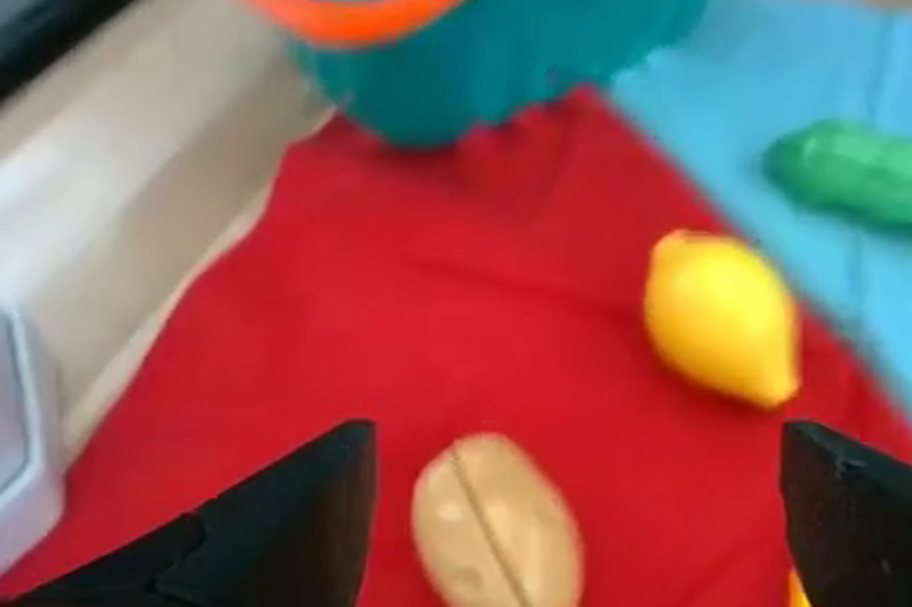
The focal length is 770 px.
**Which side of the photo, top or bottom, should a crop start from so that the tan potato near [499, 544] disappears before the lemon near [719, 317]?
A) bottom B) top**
A) bottom

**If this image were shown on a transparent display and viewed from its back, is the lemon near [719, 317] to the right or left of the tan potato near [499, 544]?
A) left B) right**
A) left

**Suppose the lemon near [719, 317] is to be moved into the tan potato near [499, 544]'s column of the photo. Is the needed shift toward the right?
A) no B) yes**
A) no

